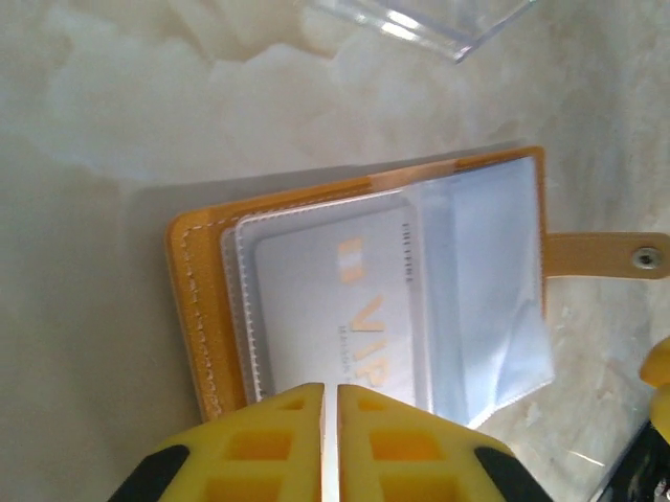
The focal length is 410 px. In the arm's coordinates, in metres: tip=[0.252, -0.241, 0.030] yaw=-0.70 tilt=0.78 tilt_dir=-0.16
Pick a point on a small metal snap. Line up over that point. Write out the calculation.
Small metal snap: at (646, 257)
Spot straight below the gripper: (302, 389)
Error right in the image ≈ 0.146 m
Error up in the image ≈ 0.028 m
Image right, in the arm's axes = (cos(yaw), sin(yaw)) = (cos(-0.70), sin(-0.70)) = (0.765, -0.644)
Image up, in the arm's axes = (-sin(yaw), cos(yaw)) = (0.644, 0.765)
Move = error right · image right + error up · image up = 0.146 · (0.765, -0.644) + 0.028 · (0.644, 0.765) = (0.130, -0.073) m
Target = tip + move = (0.252, -0.241) + (0.130, -0.073) = (0.382, -0.314) m
Length of the move = √(0.130² + (-0.073)²) = 0.149 m
Lined up to begin with (within 0.02 m)? 0.149 ≥ 0.02, so no
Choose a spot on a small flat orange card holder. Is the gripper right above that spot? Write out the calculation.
Small flat orange card holder: at (199, 314)
Spot straight below the gripper: (302, 389)
Error right in the image ≈ -0.024 m
Error up in the image ≈ 0.022 m
Image right, in the arm's axes = (cos(yaw), sin(yaw)) = (cos(-0.70), sin(-0.70)) = (0.765, -0.644)
Image up, in the arm's axes = (-sin(yaw), cos(yaw)) = (0.644, 0.765)
Move = error right · image right + error up · image up = -0.024 · (0.765, -0.644) + 0.022 · (0.644, 0.765) = (-0.004, 0.032) m
Target = tip + move = (0.252, -0.241) + (-0.004, 0.032) = (0.248, -0.209) m
Length of the move = √((-0.004)² + 0.032²) = 0.032 m
Lined up (within 0.02 m)? 0.032 ≥ 0.02, so no
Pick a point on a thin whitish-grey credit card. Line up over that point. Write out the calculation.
Thin whitish-grey credit card: at (335, 303)
Spot straight below the gripper: (302, 389)
Error right in the image ≈ 0.010 m
Error up in the image ≈ 0.021 m
Image right, in the arm's axes = (cos(yaw), sin(yaw)) = (cos(-0.70), sin(-0.70)) = (0.765, -0.644)
Image up, in the arm's axes = (-sin(yaw), cos(yaw)) = (0.644, 0.765)
Move = error right · image right + error up · image up = 0.010 · (0.765, -0.644) + 0.021 · (0.644, 0.765) = (0.021, 0.010) m
Target = tip + move = (0.252, -0.241) + (0.021, 0.010) = (0.273, -0.231) m
Length of the move = √(0.021² + 0.010²) = 0.023 m
Lined up to begin with (within 0.02 m)? 0.023 ≥ 0.02, so no
